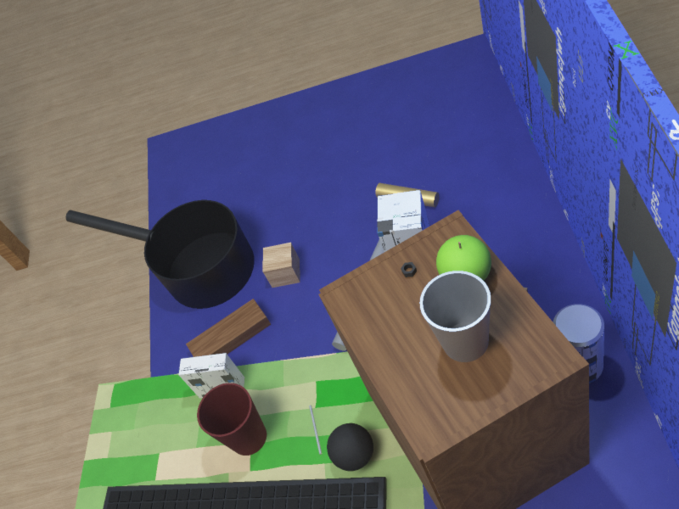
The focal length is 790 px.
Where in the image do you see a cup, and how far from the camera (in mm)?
[228, 416], 1207 mm

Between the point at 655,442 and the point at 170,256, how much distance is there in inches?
34.00

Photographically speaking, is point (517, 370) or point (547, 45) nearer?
point (517, 370)

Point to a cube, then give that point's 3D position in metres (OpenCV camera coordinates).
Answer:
(281,265), at (-0.098, 0.018, 1.333)

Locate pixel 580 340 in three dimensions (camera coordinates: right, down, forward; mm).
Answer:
(317, 113, 1041)

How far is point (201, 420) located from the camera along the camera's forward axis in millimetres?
1143

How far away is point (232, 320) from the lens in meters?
1.321

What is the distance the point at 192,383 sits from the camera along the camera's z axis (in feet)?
4.065

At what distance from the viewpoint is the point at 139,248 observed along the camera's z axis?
94.72 inches

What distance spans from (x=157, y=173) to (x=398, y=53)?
1.259m

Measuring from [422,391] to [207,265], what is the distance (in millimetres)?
666

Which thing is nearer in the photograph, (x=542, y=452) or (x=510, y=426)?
(x=510, y=426)

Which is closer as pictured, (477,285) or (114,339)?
(477,285)

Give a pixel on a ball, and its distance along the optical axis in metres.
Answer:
(350, 447), 1.099 metres

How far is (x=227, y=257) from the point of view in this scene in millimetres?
1321

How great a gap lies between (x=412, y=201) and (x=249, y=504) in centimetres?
49.5

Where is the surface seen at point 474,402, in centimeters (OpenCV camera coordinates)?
(14.4, 15.8, 84.8)

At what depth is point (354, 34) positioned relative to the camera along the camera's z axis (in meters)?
2.736

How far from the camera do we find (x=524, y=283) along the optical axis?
125.3 centimetres

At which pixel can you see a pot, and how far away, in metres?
[190, 251], 1.465 metres

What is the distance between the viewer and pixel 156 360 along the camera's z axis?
1.346 meters
